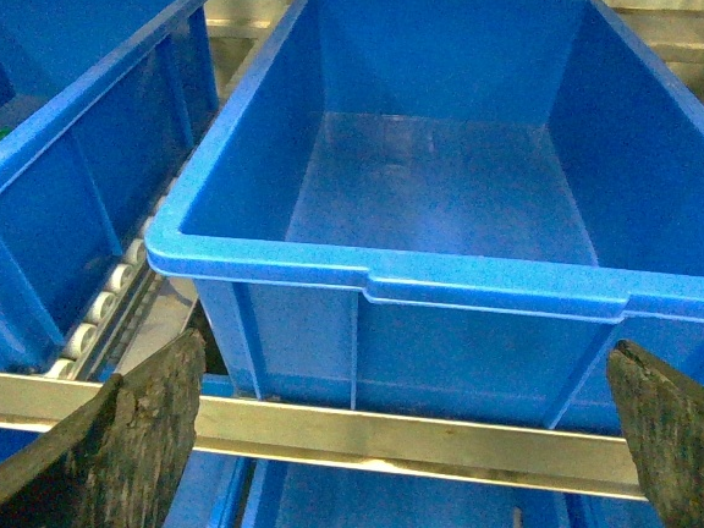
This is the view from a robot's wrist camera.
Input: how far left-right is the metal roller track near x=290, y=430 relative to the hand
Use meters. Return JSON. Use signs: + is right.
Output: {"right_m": -0.056}
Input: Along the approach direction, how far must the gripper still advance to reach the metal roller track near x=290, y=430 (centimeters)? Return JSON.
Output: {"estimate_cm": 15.5}
